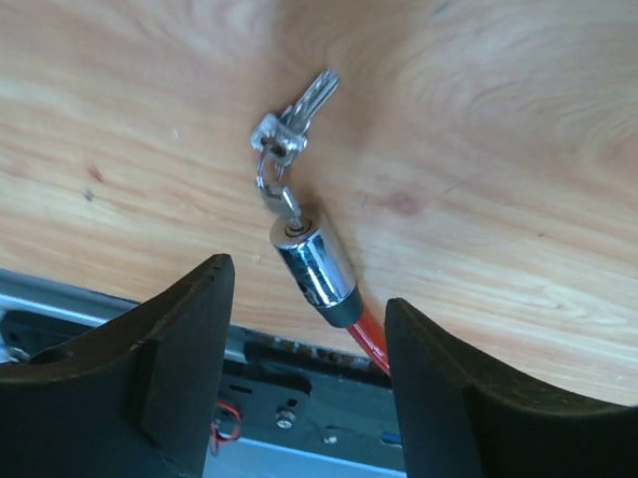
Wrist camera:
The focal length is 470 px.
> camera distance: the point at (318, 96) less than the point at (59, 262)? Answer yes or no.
Yes.
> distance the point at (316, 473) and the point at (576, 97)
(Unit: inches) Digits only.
14.5
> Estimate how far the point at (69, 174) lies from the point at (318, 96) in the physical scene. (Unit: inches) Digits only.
4.7
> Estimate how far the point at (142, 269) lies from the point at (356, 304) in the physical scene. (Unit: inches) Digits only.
4.5
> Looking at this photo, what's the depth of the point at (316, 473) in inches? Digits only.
16.0
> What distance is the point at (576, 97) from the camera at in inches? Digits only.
6.2
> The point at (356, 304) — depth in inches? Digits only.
8.6
